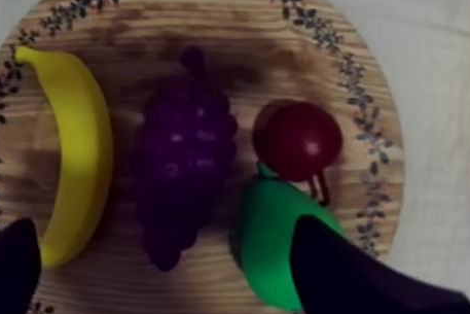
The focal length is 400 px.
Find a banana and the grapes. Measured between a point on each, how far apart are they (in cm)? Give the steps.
Banana: pixel (77, 160), depth: about 22.6 cm
Grapes: pixel (182, 180), depth: about 20.4 cm
Gap across the image: about 6.1 cm
Depth gap = 22.6 - 20.4 = 2.2 cm
Distance = sqrt(gap across the image^2 + depth gap^2) = sqrt(6.1^2 + 2.2^2) = 6.5 cm
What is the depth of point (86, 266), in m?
0.260
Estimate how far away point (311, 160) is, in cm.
21.4
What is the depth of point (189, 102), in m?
0.206
